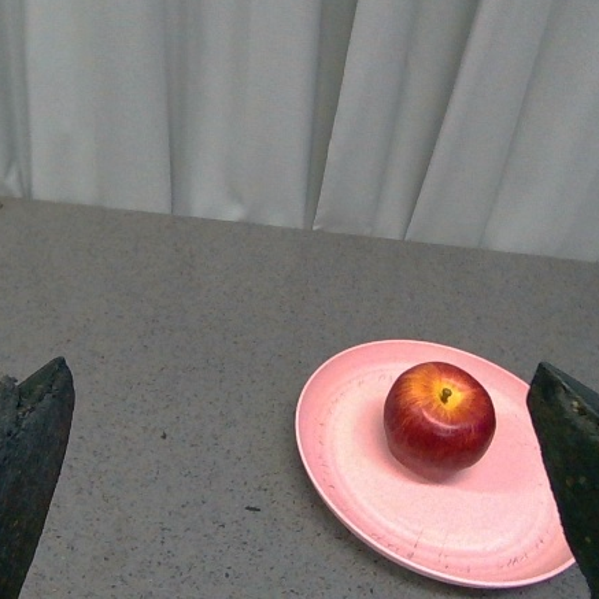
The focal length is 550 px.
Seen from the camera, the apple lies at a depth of 39 centimeters.
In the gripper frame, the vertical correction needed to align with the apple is 21 centimeters down.
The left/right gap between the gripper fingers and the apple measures 13 centimeters right.
